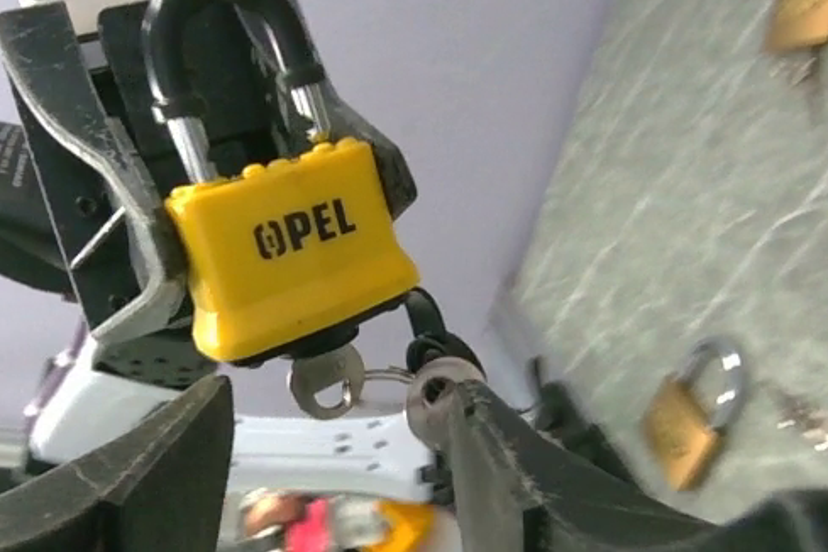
Would the key at pixel column 331, row 369 need a longer hook than the brass padlock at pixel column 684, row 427 to pull it in to the camera? Answer: No.
With equal real widths, which would appear wider in the image: the key at pixel column 331, row 369 or the brass padlock? Answer: The key.
Ignoring the half of the frame that the brass padlock is missing from, which half remains to look at, left or right? Answer: Right.
If this photo were printed on clear film and viewed from the back, would the brass padlock be on the left or right of the key at pixel column 331, row 369? Answer: Left.
